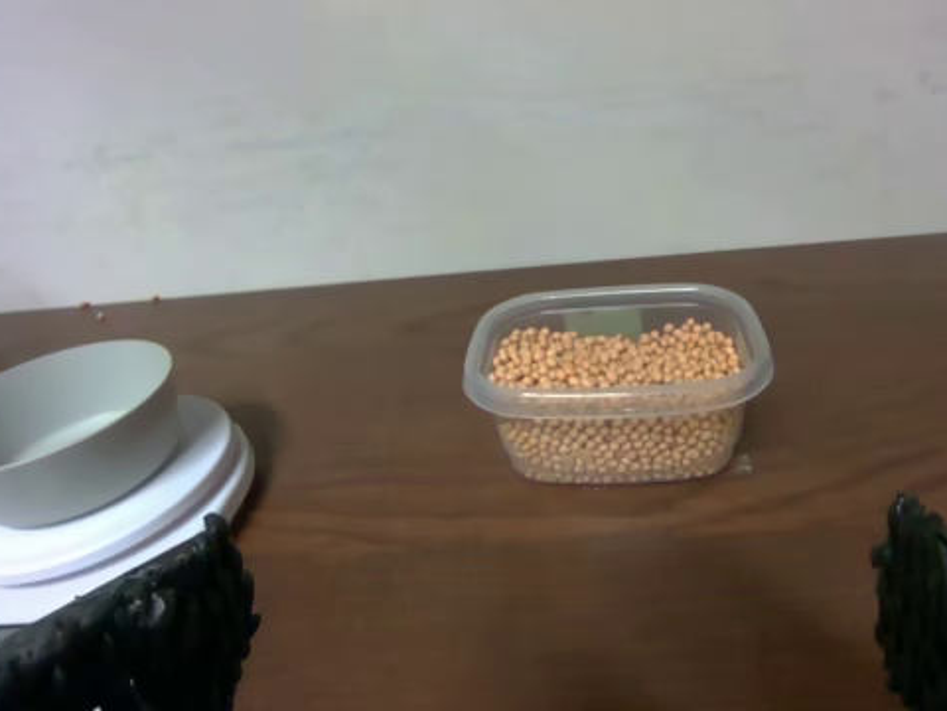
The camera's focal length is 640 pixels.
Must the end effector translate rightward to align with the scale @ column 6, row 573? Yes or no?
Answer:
no
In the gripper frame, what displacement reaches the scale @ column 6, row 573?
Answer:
0.251 m to the left; 0.143 m down; 0.149 m forward
